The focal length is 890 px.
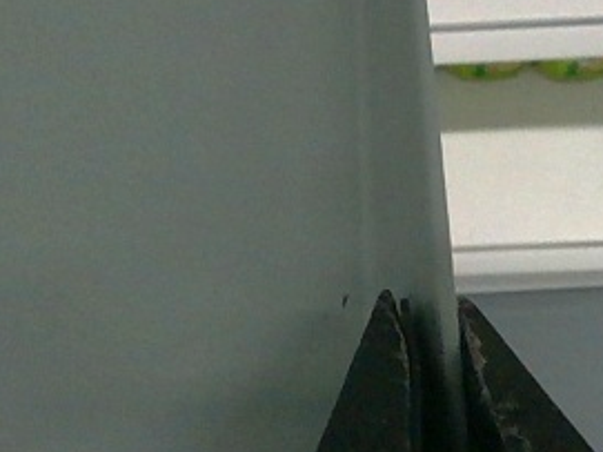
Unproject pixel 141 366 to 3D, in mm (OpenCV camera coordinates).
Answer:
(-19, 16, 109)

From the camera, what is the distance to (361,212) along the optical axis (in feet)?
0.41

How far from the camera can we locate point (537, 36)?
69.7cm

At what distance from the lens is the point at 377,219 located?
12.4 centimetres

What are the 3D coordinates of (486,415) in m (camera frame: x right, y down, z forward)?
(0.016, 0.017, 0.081)

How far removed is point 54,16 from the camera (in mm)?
138

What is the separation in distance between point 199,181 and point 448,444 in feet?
0.17

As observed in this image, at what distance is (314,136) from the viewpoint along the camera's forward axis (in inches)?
4.89

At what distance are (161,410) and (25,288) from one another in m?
0.02

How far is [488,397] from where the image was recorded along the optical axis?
0.270ft

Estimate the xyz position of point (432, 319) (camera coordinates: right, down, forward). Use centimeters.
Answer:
(1.4, 0.9, 9.3)

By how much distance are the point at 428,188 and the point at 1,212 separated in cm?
5.7

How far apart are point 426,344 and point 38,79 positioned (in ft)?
0.24

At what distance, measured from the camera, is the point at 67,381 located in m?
0.11

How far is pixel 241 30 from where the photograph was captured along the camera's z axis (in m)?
0.13

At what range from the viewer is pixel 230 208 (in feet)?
0.39
